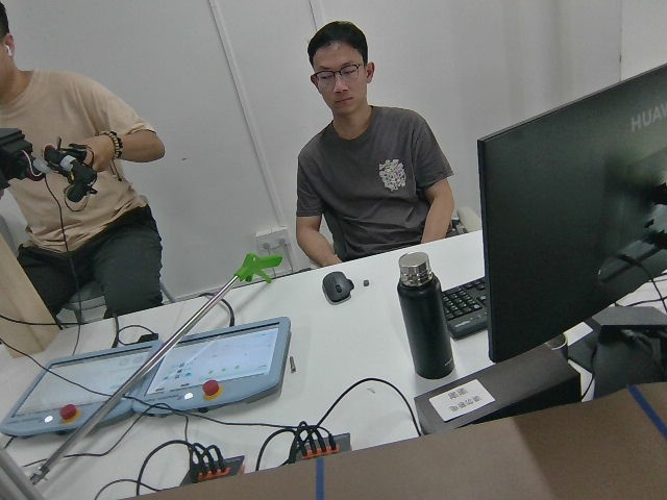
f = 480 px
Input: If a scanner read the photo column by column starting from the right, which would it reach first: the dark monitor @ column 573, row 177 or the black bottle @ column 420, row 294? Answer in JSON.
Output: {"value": "the dark monitor"}
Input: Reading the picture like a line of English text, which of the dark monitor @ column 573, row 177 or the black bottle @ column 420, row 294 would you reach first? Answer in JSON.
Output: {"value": "the black bottle"}
